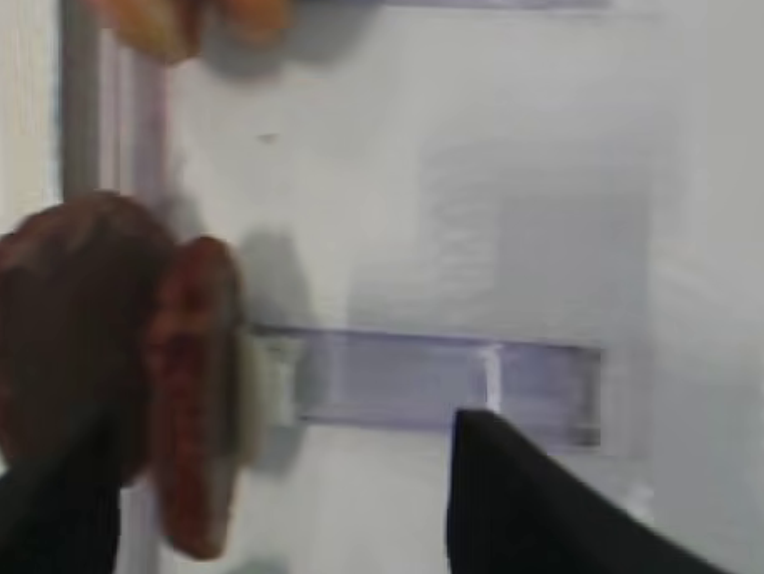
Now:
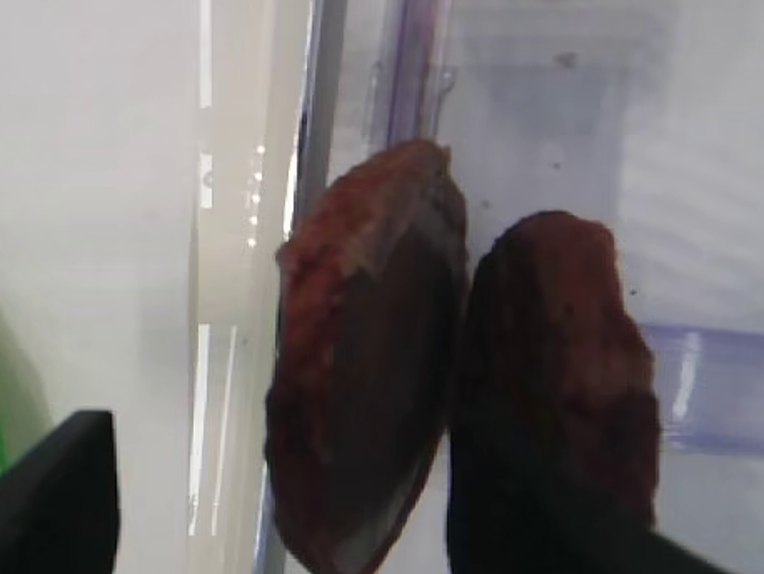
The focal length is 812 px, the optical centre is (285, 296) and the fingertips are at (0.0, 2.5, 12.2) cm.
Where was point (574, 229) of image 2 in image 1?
[201, 240]
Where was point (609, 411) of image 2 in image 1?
[170, 346]
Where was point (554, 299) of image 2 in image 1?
[166, 283]
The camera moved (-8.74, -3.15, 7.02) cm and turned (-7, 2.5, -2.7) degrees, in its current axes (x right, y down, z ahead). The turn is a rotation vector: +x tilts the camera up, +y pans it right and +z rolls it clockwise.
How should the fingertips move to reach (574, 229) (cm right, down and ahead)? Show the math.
In image 1: (201, 240)
Lens distortion: small
Without the rotation = (201, 240) rotated by (7, -2.5, 2.7) degrees = (168, 134)
Parallax in x = 168 - 574 = -406 px
Pixels from centre = 168 - 285 = -117 px
Depth = (focal length * move right - pixels from centre * move ahead) / parallax = (812 * (-8.74) - (-117) * 7.02) / (-406) = (-7096.88 - (-821.34)) / (-406) = -6275.54 / (-406) = 15.5 cm
Right of the camera = (x - centre x) * depth / focal length = (574 - 285) * 15.5 / 812 = 5.5 cm
Down from the camera = (y - centre y) * depth / focal length = (229 - 296) * 15.5 / 812 = -1.3 cm
From the fingertips = (right, down, depth) - fingertips = (5.5, -1.3, 15.5) - (0.0, 2.5, 12.2) = (5.5, -3.8, 3.3) cm
Between the fingers? no
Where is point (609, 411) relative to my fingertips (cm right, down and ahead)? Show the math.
In image 1: (170, 346)
Lens distortion: small
Without the rotation = (170, 346) rotated by (7, -2.5, 2.7) degrees = (134, 240)
Parallax in x = 134 - 609 = -475 px
Pixels from centre = 134 - 285 = -151 px
Depth = (focal length * move right - pixels from centre * move ahead) / parallax = (812 * (-8.74) - (-151) * 7.02) / (-475) = (-7096.88 - (-1060.02)) / (-475) = -6036.86 / (-475) = 12.7 cm
Right of the camera = (x - centre x) * depth / focal length = (609 - 285) * 12.7 / 812 = 5.1 cm
Down from the camera = (y - centre y) * depth / focal length = (411 - 296) * 12.7 / 812 = 1.8 cm
From the fingertips = (right, down, depth) - fingertips = (5.1, 1.8, 12.7) - (0.0, 2.5, 12.2) = (5.1, -0.7, 0.5) cm
Between the fingers? no
